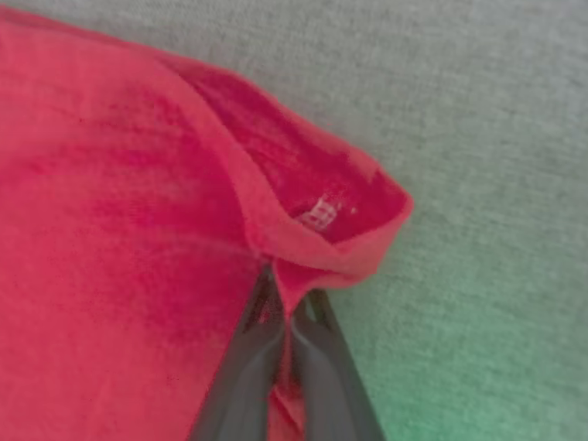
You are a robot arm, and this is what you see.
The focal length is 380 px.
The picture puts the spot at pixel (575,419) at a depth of 10.5 centimeters.
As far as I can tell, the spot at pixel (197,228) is 12.1 centimeters from the camera.
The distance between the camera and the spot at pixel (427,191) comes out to 11.0 centimeters.
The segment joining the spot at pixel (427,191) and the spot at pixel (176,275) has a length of 8.0 centimeters.
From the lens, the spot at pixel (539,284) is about 10.8 centimeters away.
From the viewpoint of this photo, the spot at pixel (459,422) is 10.6 centimeters away.
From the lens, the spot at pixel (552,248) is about 10.9 centimeters away.
